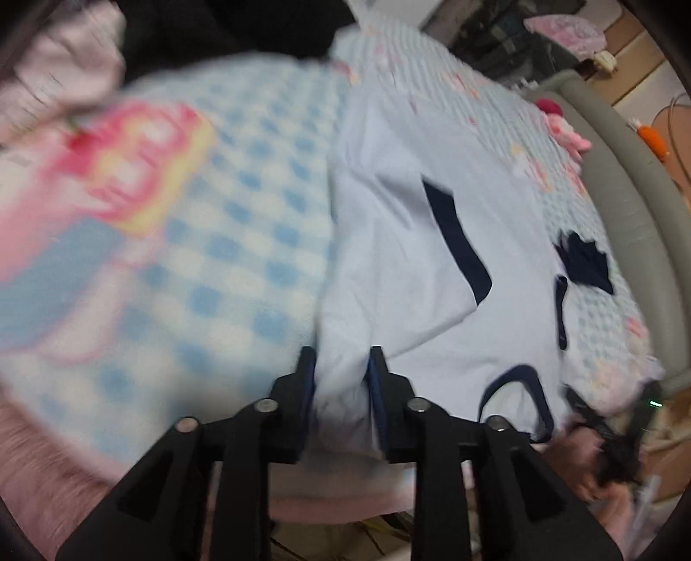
### Under 8 cm from the camera, the spot at pixel <174, 240>? Return a boolean.
false

### Say the depth of the spot at pixel <145, 423>. A rough figure will do.
8 cm

### Say the depth of the spot at pixel <496, 360>. A rough figure will do.
17 cm

